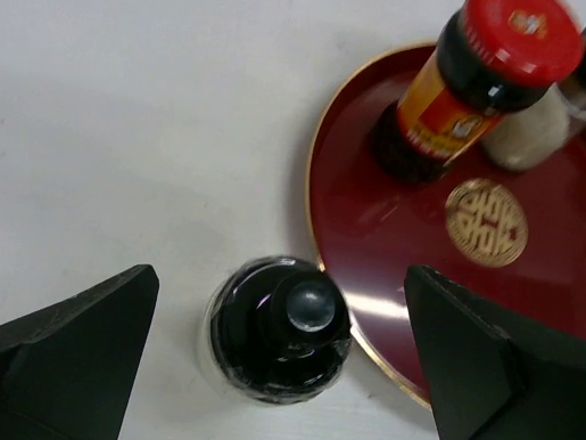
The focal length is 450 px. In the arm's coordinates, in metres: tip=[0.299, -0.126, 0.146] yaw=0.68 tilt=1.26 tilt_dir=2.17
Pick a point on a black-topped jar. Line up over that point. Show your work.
Black-topped jar: at (280, 328)
Spot straight below the gripper: (279, 275)
Offset right in the image ≈ 0.000 m
Offset up in the image ≈ -0.017 m
Image right, in the arm's axes = (cos(yaw), sin(yaw)) = (cos(0.68), sin(0.68)) = (0.778, 0.629)
Image up, in the arm's axes = (-sin(yaw), cos(yaw)) = (-0.629, 0.778)
Move = offset right × image right + offset up × image up = 0.000 × (0.778, 0.629) + (-0.017) × (-0.629, 0.778) = (0.011, -0.013) m
New position = tip + move = (0.299, -0.126) + (0.011, -0.013) = (0.310, -0.139) m
Length of the move = √(0.011² + (-0.013)²) = 0.017 m
Lined up before moving (within 0.02 m)? 0.017 < 0.02, so yes
